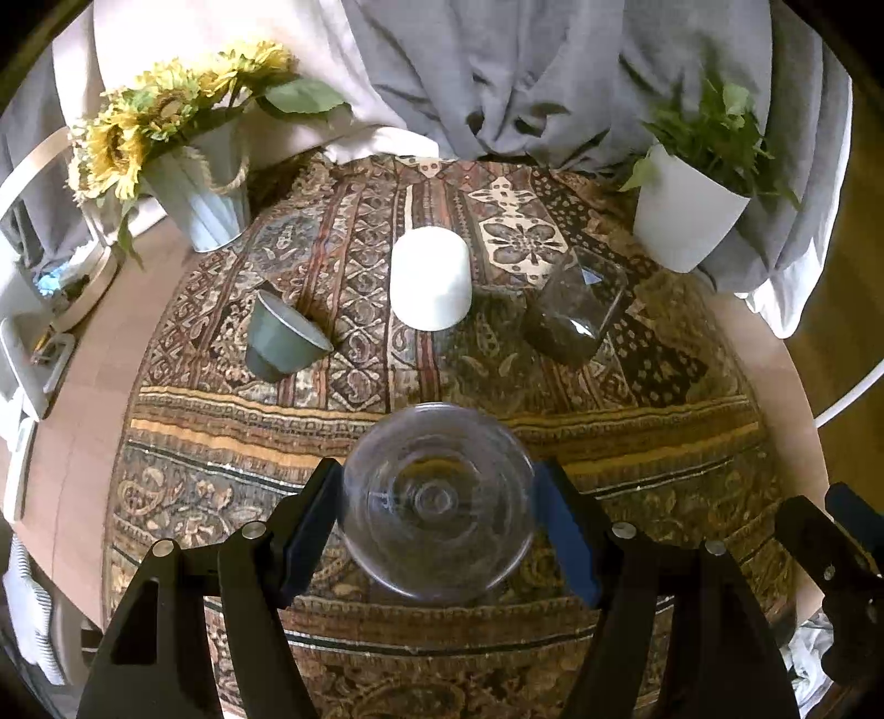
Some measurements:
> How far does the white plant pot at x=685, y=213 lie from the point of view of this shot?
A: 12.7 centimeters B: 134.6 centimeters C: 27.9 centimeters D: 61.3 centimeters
C
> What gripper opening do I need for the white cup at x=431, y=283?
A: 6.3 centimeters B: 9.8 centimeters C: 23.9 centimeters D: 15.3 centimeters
A
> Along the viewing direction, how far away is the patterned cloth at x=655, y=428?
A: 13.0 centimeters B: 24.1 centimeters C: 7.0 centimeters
B
